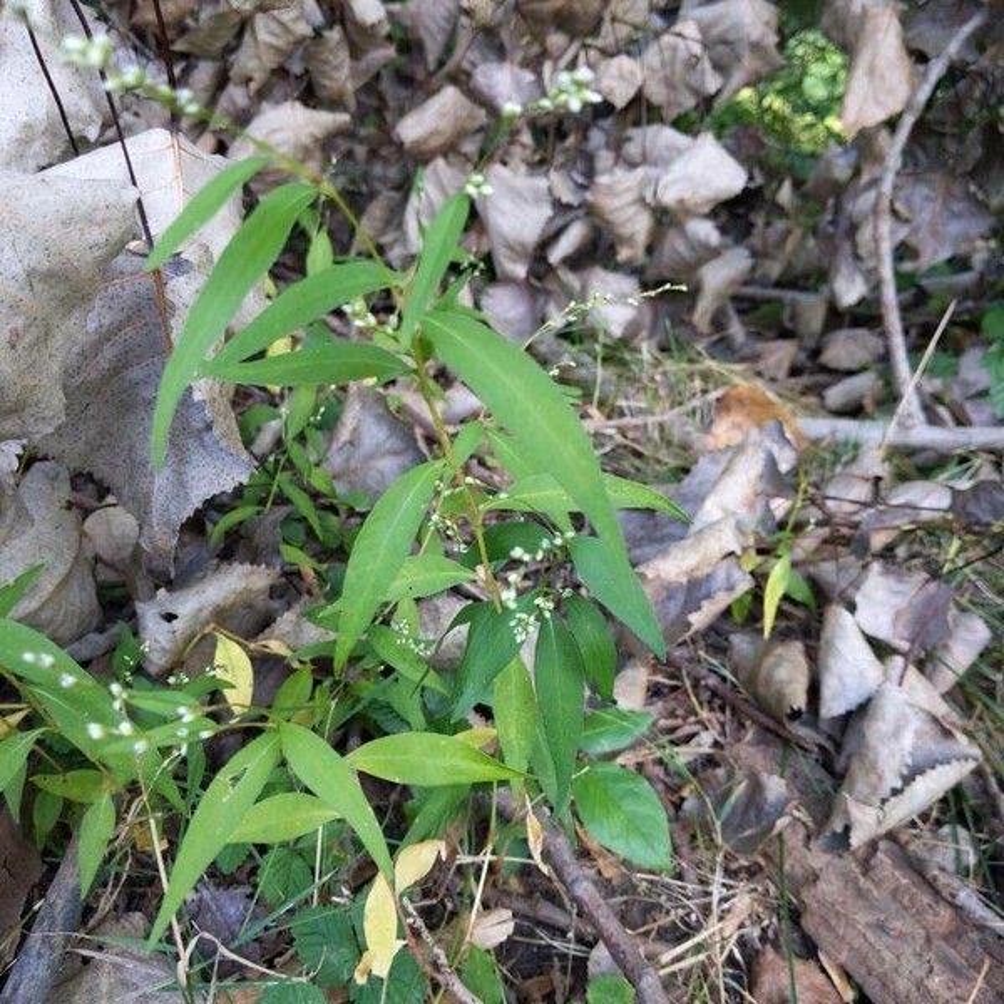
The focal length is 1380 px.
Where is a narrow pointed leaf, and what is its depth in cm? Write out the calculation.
Location: (225, 297)
Edges: (154, 461), (295, 183)
Size in pixels = √((295 - 154)² + (461 - 183)²) = 312 px
Actual size ≈ 9.6 cm
Depth = focal length · actual size / size in pixels = 1380 · 9.6 / 312 = 42.5 cm
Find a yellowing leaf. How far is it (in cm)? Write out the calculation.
Location: (380, 931)
Edges: (377, 974), (382, 875)
Size in pixels = √((382 - 377)² + (974 - 875)²) = 99 px
Actual size ≈ 3.8 cm
Depth = focal length · actual size / size in pixels = 1380 · 3.8 / 99 = 53.0 cm
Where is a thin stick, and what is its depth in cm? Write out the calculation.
Location: (886, 220)
Edges: (906, 424), (973, 15)
Size in pixels = √((973 - 906)² + (424 - 15)²) = 414 px
Actual size ≈ 26.1 cm
Depth = focal length · actual size / size in pixels = 1380 · 26.1 / 414 = 87.0 cm
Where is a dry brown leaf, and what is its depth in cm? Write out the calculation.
Location: (901, 760)
Edges: (850, 844), (937, 695)
Size in pixels = √((937 - 850)² + (844 - 695)²) = 173 px
Actual size ≈ 8.3 cm
Depth = focal length · actual size / size in pixels = 1380 · 8.3 / 173 = 66.2 cm
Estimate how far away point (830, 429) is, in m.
0.894
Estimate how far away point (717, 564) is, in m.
0.725
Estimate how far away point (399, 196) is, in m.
0.942
